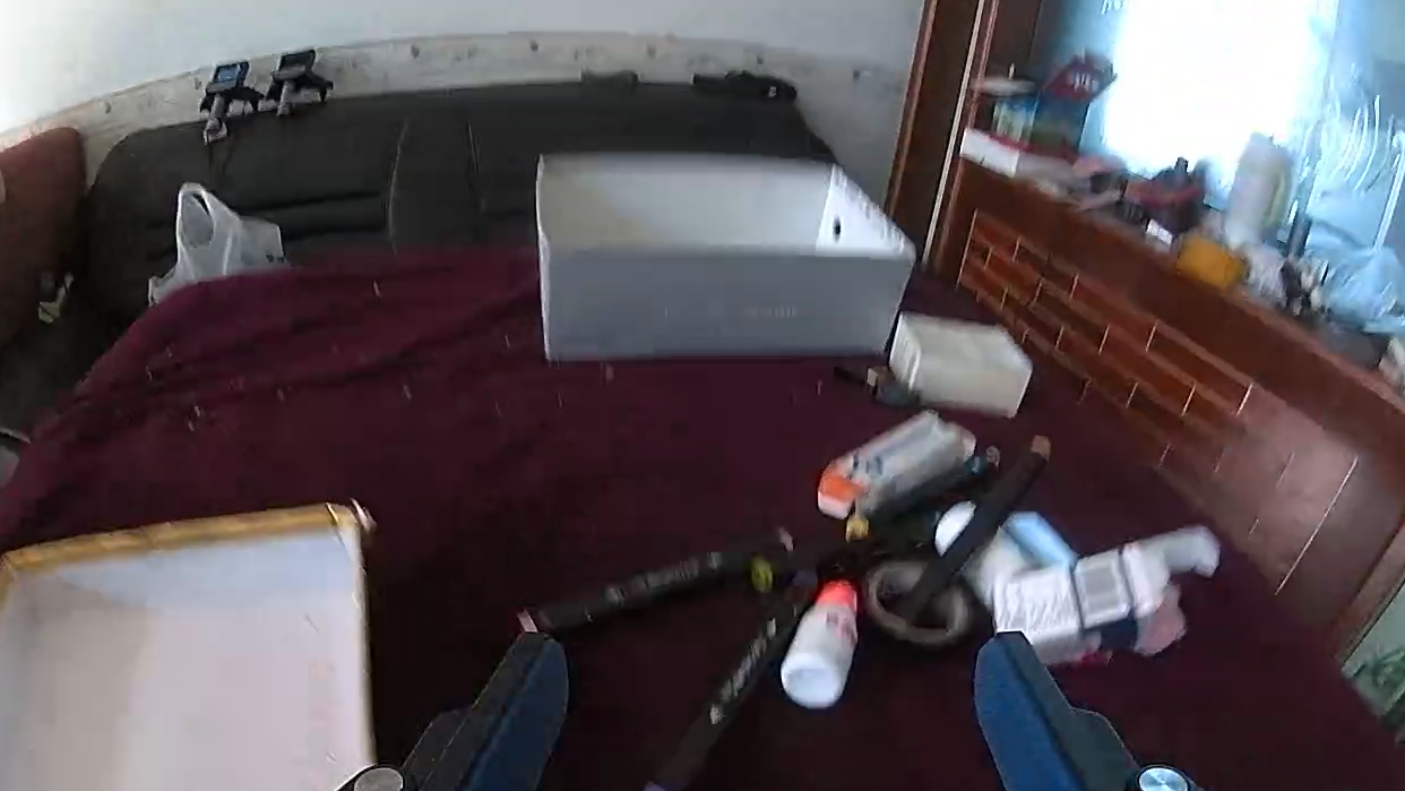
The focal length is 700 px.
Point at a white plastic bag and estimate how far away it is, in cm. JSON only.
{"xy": [214, 240], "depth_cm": 90.5}
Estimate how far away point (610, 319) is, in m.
0.475
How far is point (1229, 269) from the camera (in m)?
0.817
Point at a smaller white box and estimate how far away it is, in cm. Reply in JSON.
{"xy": [972, 364], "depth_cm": 50.8}
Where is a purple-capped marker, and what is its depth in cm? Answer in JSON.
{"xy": [729, 698], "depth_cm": 27.2}
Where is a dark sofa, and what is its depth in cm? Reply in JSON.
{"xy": [446, 166], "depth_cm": 123.3}
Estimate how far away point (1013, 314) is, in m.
1.305
